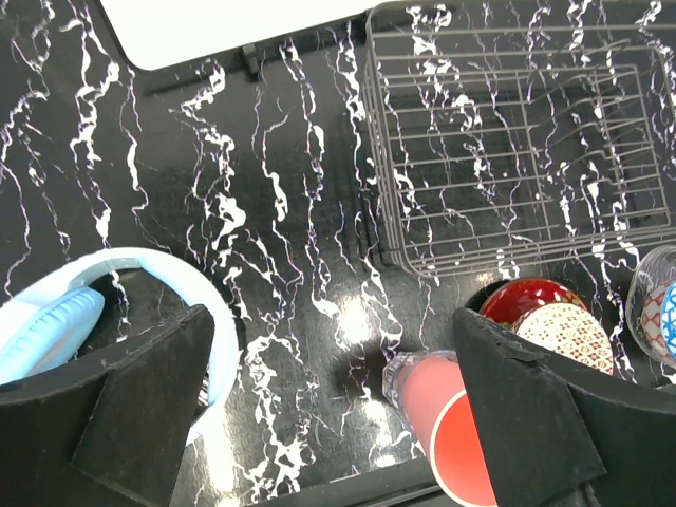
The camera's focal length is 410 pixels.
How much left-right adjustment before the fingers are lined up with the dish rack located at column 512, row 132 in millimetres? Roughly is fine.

212 right

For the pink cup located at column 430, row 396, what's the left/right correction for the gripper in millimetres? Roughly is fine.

68 right

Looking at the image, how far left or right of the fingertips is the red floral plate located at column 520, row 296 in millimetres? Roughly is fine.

198 right

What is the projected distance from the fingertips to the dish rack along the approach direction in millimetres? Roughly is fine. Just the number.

361

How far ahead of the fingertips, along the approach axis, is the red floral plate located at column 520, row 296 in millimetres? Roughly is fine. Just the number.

178

